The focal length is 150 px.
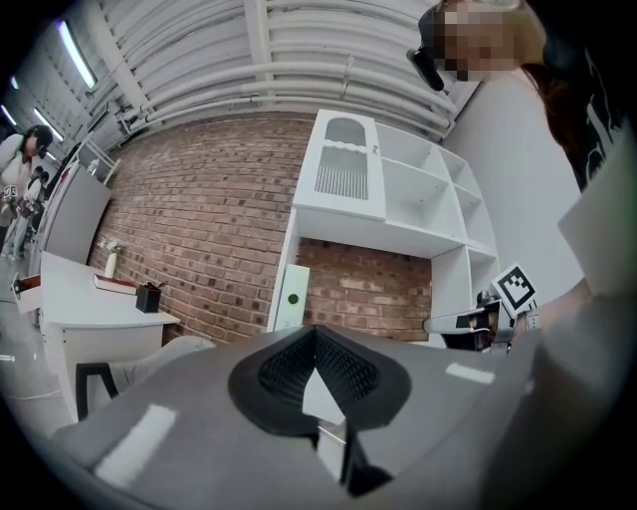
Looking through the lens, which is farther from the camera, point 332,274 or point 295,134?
point 295,134

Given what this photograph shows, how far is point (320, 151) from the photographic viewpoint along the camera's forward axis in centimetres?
52.3

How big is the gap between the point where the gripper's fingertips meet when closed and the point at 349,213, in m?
0.402

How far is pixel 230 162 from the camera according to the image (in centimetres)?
90.4

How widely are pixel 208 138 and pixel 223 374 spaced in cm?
172.2

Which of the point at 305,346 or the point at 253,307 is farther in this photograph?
the point at 253,307

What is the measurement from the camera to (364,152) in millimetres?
538

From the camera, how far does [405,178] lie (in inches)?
24.76

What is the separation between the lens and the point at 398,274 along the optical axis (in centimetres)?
75.0

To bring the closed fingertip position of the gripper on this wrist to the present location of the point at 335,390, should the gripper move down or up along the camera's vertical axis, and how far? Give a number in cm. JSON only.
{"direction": "down", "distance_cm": 3.8}

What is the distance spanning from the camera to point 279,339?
0.269 feet

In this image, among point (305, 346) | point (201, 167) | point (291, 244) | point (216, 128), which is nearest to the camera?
point (305, 346)

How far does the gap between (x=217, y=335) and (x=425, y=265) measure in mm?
1195

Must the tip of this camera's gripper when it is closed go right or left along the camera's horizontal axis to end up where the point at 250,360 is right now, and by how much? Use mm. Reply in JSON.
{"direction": "left", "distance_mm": 39}

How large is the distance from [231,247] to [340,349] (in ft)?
2.670

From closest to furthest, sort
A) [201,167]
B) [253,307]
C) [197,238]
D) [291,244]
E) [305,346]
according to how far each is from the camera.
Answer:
[305,346] < [291,244] < [253,307] < [197,238] < [201,167]

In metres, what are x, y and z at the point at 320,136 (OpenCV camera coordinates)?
(0.021, -0.502, 0.553)

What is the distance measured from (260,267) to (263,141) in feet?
3.220

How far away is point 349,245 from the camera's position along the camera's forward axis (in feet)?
2.552

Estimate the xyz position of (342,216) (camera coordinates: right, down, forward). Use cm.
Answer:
(8.7, -12.0, 47.7)

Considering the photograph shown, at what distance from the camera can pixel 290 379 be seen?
0.248ft

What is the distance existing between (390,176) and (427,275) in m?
0.592

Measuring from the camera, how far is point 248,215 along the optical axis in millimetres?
794

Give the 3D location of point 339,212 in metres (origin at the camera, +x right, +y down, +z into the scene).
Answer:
(0.074, -0.128, 0.460)

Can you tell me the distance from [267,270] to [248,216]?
332mm

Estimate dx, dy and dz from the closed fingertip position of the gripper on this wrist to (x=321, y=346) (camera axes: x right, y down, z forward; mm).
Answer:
(-4, 12, -15)

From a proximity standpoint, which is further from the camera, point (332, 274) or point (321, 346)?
point (332, 274)
